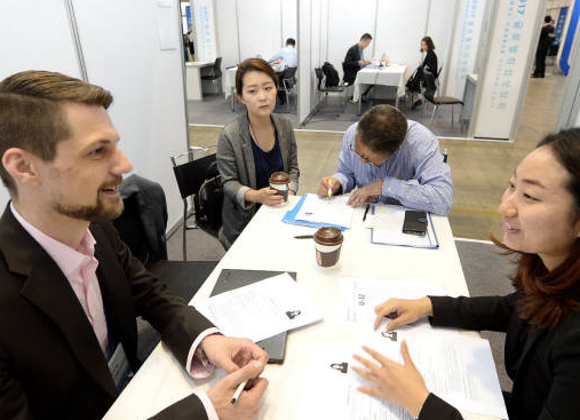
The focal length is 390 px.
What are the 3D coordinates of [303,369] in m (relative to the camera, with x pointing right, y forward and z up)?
(0.04, 0.99, -0.41)

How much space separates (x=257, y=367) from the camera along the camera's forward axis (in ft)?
3.00

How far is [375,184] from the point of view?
1911 mm

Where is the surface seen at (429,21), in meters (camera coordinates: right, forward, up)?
(2.94, 8.02, 3.95)

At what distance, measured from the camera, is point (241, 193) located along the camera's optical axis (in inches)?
85.9

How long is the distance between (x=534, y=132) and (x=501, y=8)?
2.20 metres

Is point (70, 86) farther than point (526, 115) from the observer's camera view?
No

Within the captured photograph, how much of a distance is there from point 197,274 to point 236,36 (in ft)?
27.6

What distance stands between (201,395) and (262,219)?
1058 millimetres

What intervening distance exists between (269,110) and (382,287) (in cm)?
143

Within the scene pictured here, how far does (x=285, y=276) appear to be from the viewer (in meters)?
1.34

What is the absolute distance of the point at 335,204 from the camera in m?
1.97

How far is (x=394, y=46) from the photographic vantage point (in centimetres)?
856

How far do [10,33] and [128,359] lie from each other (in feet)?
5.56

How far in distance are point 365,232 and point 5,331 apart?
1.24 meters

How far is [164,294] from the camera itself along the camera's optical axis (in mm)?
1307

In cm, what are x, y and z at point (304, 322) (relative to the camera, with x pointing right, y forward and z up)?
(5, 113, -33)

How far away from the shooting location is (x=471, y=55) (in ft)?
23.6

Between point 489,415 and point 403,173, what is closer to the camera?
point 489,415

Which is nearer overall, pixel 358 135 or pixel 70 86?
pixel 70 86

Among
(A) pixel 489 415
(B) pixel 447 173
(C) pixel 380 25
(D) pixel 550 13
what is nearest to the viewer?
(A) pixel 489 415

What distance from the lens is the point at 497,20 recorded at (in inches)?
195

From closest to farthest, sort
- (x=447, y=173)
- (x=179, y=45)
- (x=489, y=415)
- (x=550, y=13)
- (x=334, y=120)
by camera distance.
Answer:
(x=489, y=415) → (x=447, y=173) → (x=179, y=45) → (x=334, y=120) → (x=550, y=13)
